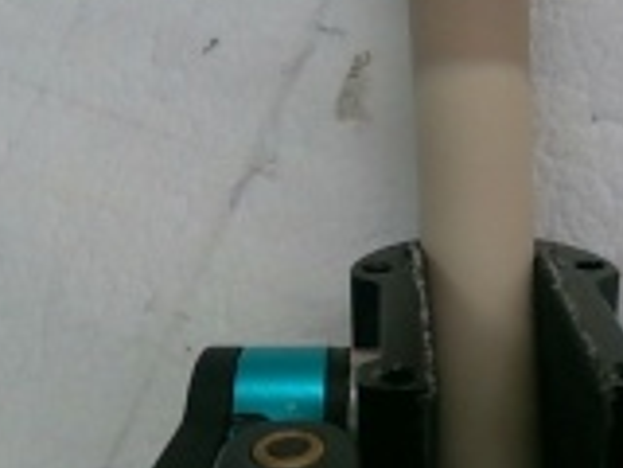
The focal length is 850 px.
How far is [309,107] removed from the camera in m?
0.128

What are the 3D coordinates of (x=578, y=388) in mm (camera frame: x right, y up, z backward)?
(24, -14, -75)

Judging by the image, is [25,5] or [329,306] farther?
[25,5]

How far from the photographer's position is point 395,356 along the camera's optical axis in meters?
0.076

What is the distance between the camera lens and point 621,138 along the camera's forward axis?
112 millimetres

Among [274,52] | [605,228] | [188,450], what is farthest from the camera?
[274,52]

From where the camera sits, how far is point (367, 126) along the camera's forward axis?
4.89 inches

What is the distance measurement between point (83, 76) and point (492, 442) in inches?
3.59

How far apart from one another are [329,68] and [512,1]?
0.040 metres

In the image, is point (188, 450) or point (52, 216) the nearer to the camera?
point (188, 450)

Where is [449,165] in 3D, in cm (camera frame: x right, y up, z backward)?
(1.5, 0.7, -9.2)

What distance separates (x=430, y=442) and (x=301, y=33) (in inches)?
3.04

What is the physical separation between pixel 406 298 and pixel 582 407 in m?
0.020

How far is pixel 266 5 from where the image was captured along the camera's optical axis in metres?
0.135

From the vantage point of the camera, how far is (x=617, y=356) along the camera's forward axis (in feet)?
0.234

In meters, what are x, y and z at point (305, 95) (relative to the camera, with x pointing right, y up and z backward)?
(-0.001, 0.021, -0.129)

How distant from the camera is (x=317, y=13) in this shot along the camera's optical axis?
0.132 metres

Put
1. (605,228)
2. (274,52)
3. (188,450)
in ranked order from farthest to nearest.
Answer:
(274,52)
(605,228)
(188,450)

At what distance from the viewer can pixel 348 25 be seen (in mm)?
129

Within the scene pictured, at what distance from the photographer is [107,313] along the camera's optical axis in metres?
0.129

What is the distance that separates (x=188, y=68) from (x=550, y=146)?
0.189 feet

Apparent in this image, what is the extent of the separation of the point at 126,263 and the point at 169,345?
0.049 feet

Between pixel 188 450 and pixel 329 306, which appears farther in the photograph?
pixel 329 306
